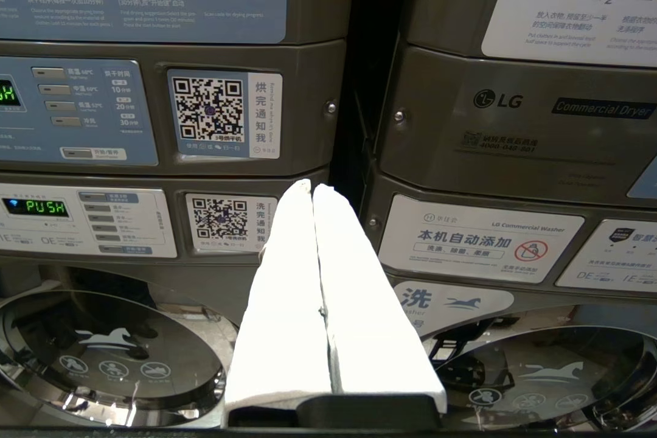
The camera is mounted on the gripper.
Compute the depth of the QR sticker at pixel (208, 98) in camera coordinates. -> Roughly 35.3 cm.
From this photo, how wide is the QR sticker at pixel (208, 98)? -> Roughly 6.1 cm.
